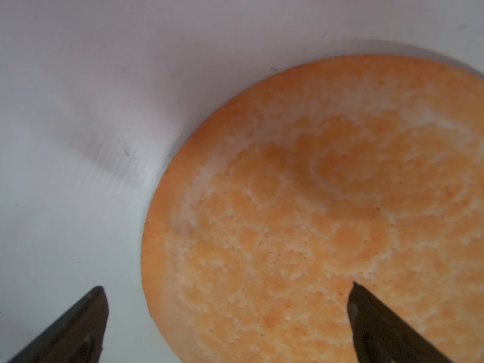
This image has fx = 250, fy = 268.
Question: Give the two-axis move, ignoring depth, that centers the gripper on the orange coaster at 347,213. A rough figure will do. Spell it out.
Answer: Sixty-one millimetres to the right / thirteen millimetres up

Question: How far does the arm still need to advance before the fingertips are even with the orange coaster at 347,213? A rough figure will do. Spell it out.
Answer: Thirty-five millimetres

